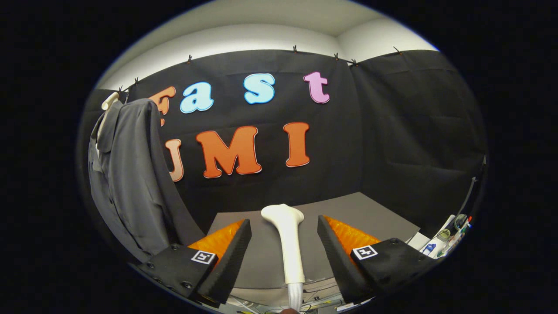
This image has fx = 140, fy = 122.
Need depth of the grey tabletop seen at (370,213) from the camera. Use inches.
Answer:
~13.9 inches
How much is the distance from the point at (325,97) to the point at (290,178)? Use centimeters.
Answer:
~75.3 centimeters
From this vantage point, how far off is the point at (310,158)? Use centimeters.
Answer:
~98.2 centimeters
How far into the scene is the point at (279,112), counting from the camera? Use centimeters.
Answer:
~86.4 centimeters
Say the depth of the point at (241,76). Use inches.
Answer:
~29.4 inches
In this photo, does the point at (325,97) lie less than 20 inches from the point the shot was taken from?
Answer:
nope
